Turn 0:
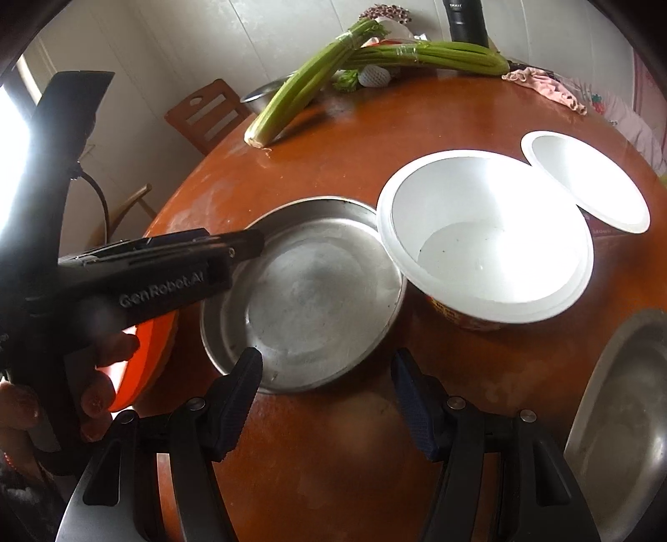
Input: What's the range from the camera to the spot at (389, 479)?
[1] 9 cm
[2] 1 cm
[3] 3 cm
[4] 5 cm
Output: 1
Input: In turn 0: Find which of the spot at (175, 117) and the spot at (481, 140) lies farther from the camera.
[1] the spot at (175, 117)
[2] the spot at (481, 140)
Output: 1
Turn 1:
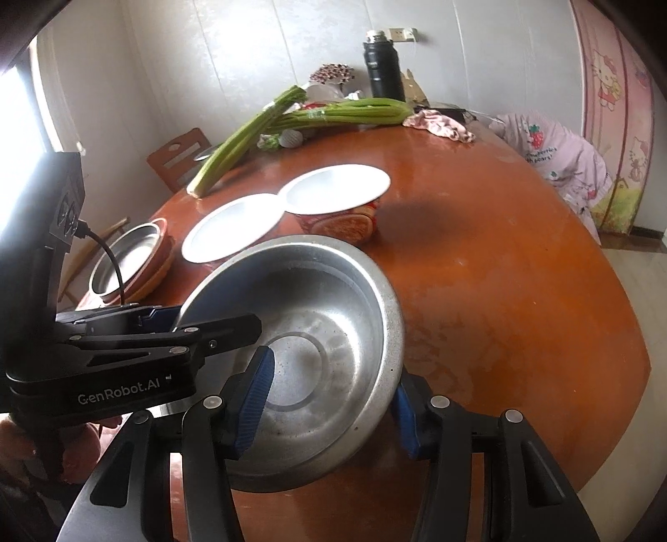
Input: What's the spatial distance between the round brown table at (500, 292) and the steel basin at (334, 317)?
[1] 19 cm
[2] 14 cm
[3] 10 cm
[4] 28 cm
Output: 2
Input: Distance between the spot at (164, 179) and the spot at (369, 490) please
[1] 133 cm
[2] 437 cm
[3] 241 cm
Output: 1
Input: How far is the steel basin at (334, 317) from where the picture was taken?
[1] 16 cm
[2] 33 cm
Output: 1
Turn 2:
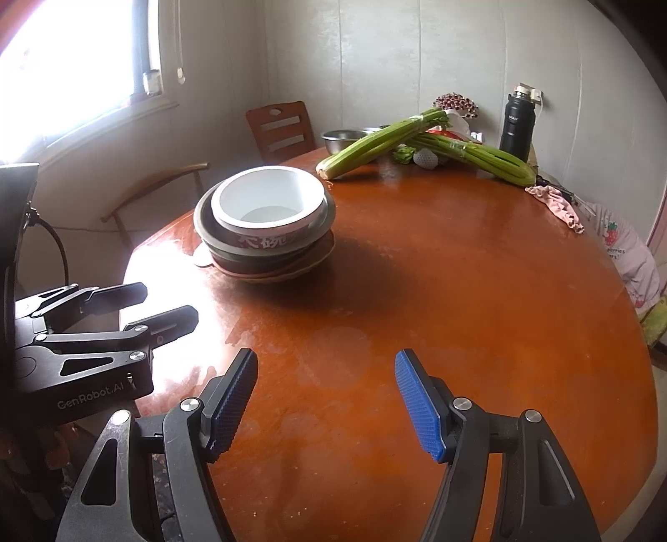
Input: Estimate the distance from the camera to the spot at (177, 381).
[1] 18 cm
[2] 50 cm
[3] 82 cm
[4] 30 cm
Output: 1
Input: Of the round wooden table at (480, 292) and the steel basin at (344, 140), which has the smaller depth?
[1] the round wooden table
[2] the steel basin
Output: 1
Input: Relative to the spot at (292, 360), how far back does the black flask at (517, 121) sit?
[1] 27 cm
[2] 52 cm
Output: 1
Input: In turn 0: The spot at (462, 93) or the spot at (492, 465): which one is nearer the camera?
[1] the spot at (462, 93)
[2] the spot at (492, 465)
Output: 2
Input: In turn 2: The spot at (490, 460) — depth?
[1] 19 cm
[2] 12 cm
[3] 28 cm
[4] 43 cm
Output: 2
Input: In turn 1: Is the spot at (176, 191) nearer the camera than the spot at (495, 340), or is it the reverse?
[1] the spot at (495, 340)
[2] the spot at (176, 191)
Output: 1
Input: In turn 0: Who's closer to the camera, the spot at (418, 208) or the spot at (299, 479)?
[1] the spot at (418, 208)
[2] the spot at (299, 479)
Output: 2
